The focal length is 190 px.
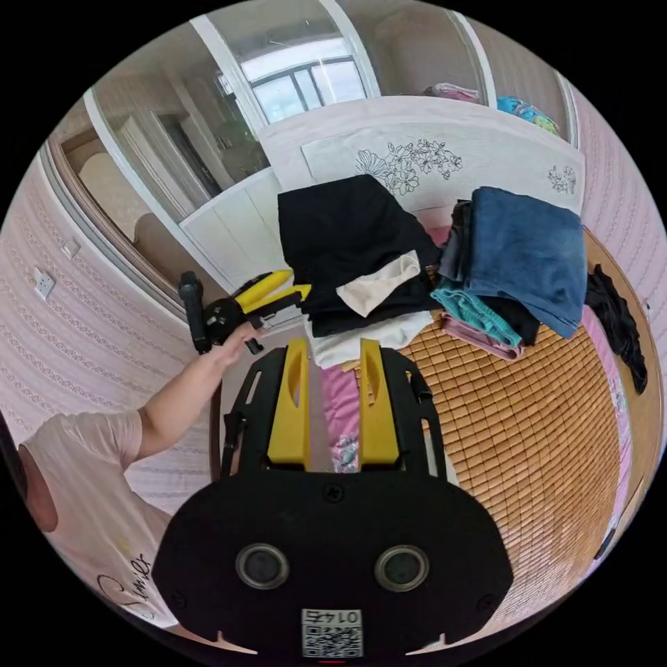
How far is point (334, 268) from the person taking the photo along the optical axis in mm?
426

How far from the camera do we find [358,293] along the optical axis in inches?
16.40

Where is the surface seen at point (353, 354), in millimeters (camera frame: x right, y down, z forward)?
(44, 35, 482)

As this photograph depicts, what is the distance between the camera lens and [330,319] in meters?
0.474

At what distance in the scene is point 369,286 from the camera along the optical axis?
40.5 cm

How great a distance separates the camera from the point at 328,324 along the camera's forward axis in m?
0.476

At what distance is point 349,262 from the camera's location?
417 millimetres

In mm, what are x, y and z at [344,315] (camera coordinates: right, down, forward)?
(21, -61, 465)

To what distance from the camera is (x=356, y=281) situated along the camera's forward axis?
409 millimetres

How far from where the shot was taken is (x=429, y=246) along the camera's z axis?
0.387m

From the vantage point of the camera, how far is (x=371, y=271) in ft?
1.329
